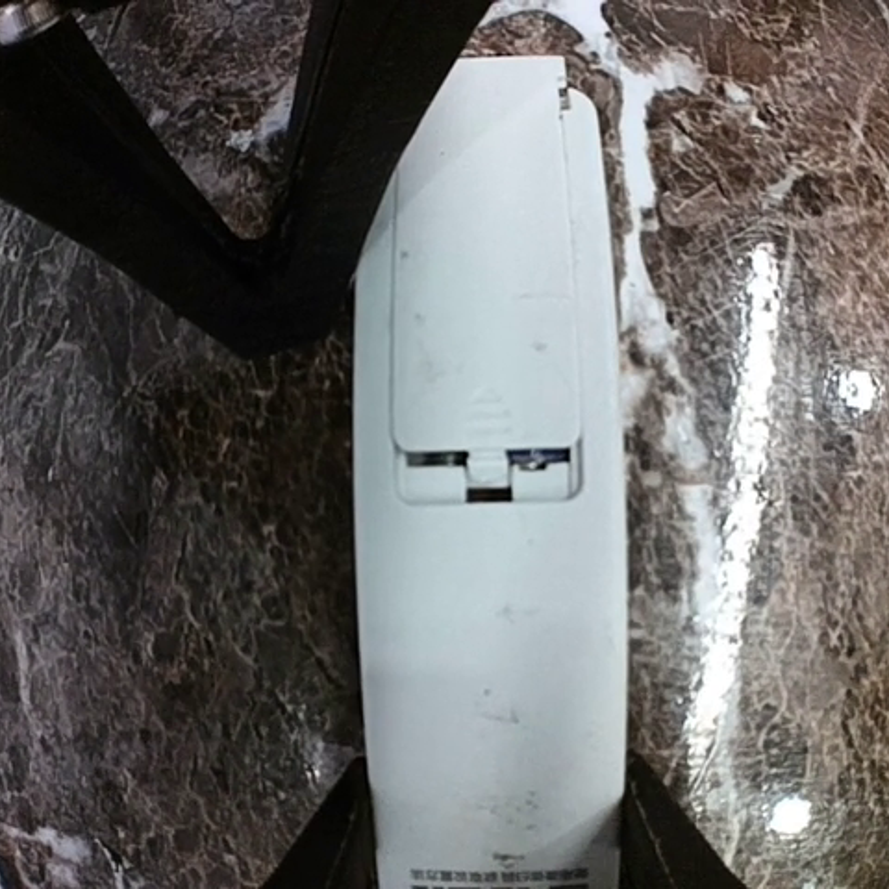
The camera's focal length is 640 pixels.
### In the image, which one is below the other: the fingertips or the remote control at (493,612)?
the fingertips

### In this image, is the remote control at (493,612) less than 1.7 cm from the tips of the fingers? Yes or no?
no

